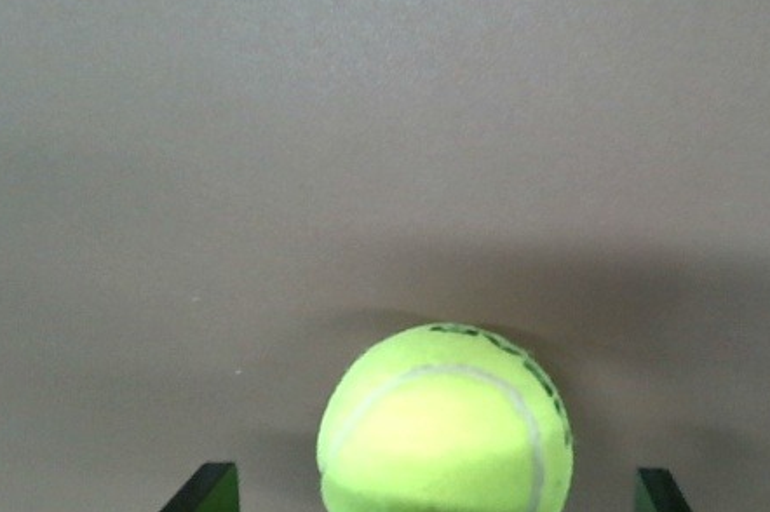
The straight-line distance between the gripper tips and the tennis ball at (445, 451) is 9mm.
